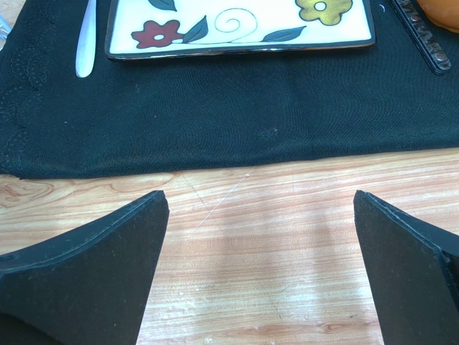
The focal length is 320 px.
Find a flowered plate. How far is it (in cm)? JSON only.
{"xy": [173, 19], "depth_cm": 27.3}
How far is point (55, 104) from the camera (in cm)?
23.7
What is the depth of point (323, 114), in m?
0.234
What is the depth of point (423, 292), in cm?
8.6
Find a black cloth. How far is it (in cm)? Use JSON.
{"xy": [226, 110], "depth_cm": 23.6}
